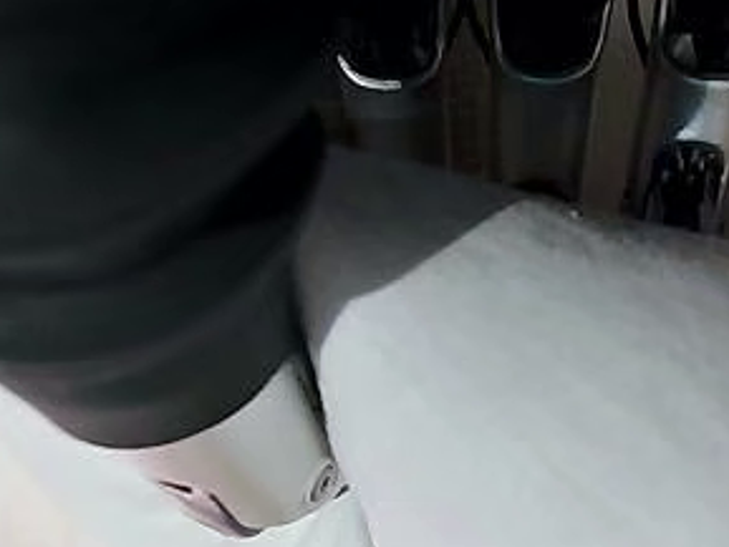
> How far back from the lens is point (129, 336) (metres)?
0.069 metres
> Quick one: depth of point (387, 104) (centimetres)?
11.2 centimetres
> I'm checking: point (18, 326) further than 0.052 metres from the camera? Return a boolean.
true
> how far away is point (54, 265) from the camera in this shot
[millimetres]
64 millimetres
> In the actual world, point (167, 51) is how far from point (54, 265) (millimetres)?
18 millimetres
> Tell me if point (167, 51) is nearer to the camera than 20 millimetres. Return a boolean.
false
